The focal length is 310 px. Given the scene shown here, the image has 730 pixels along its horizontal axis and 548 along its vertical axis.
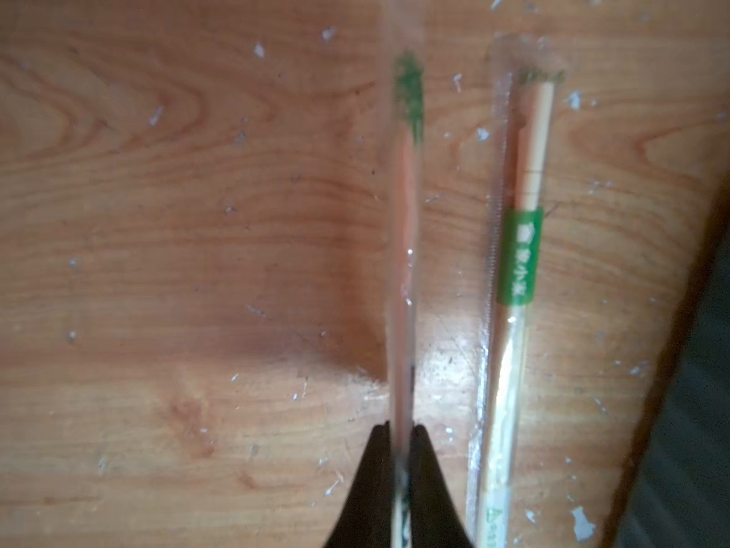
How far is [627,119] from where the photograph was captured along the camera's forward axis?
80 millimetres

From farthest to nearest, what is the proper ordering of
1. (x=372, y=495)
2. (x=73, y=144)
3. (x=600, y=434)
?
(x=600, y=434)
(x=73, y=144)
(x=372, y=495)

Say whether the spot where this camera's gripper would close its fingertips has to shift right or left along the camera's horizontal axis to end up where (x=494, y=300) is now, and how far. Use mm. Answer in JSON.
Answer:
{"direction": "right", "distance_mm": 34}

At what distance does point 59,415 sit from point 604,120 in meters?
0.200

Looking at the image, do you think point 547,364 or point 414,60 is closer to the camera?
point 414,60

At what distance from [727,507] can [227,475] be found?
160mm

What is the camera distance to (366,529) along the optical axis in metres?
0.061

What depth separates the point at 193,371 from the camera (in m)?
0.112

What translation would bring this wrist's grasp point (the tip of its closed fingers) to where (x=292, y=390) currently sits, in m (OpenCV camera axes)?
(-0.035, -0.010, 0.017)

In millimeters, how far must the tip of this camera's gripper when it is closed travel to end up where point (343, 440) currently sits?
31

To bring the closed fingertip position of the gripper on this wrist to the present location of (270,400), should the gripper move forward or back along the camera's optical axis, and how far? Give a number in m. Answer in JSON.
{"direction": "forward", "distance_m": 0.018}

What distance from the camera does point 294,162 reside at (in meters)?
0.089

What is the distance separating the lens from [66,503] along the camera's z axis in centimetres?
13.3

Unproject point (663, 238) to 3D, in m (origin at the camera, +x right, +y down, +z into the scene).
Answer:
(0.097, -0.011, 0.090)

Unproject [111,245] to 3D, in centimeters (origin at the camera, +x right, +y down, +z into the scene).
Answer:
(-7.5, -0.8, 10.0)

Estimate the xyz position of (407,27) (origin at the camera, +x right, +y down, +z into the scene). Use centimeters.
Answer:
(1.1, -6.0, 7.7)

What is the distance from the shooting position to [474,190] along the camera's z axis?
89mm

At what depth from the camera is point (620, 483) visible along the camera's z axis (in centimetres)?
12.1

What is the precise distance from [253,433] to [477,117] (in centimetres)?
12.6

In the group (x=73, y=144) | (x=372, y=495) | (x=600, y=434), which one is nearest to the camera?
(x=372, y=495)

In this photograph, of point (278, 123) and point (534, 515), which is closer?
point (278, 123)

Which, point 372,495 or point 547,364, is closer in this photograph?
point 372,495

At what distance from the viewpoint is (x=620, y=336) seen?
101mm

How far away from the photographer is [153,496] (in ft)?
0.429

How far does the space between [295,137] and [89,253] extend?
7.1 cm

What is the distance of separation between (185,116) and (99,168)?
29 millimetres

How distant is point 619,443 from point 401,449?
0.317 feet
